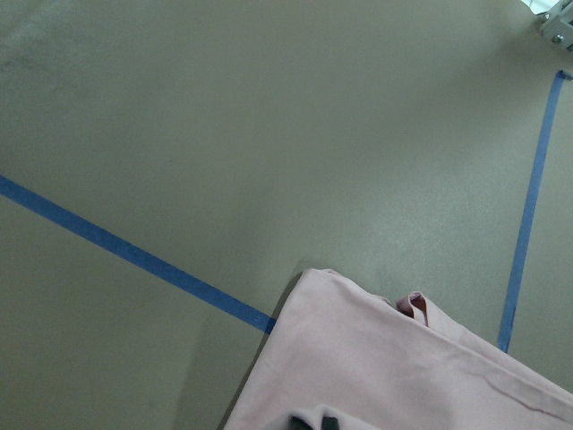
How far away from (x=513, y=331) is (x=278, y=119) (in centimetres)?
23.3

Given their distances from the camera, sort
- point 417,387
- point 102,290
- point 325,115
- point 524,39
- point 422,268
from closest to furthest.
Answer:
point 102,290 < point 417,387 < point 422,268 < point 325,115 < point 524,39

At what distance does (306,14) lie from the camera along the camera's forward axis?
357 millimetres

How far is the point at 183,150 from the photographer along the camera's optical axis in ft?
0.945

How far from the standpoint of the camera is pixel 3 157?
10.13 inches

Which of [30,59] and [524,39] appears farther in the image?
[524,39]

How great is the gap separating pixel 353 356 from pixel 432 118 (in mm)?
209

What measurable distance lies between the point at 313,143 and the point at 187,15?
0.143 meters

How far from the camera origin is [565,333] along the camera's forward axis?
0.313 metres

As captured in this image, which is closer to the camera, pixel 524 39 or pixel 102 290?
pixel 102 290

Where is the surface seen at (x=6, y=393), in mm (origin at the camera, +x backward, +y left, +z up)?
(-218, 148, -93)

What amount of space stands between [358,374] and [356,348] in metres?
0.016

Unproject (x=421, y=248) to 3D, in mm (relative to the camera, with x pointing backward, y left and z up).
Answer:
(-307, -99, -23)

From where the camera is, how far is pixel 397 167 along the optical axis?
12.86 inches

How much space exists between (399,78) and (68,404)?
33.6cm

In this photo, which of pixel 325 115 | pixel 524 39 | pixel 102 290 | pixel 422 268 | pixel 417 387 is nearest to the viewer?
pixel 102 290

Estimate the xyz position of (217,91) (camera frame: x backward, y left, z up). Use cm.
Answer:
(-31.1, 5.2, 9.4)

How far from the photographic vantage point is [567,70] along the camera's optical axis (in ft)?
1.364

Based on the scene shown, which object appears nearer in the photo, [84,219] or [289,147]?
[84,219]

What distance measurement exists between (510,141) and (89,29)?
0.353 m

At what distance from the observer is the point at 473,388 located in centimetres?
28.1

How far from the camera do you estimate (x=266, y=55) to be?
333mm

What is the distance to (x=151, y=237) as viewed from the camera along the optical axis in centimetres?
26.2
